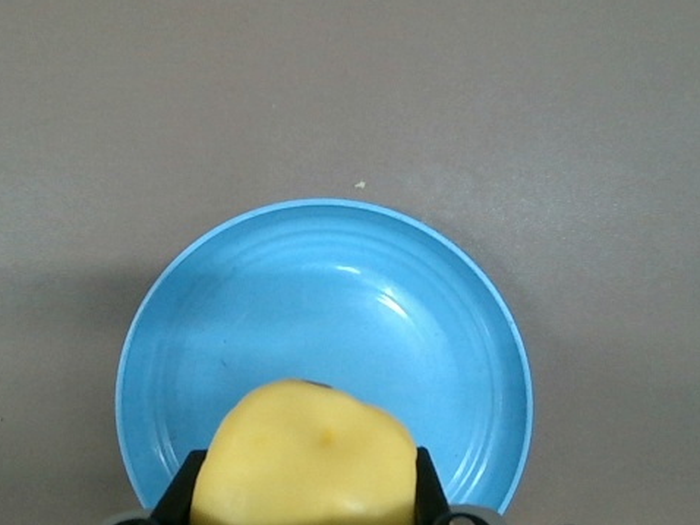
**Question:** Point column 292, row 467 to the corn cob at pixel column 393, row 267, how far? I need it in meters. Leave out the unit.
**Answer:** Not in frame.

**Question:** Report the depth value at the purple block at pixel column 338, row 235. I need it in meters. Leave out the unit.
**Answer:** Not in the image.

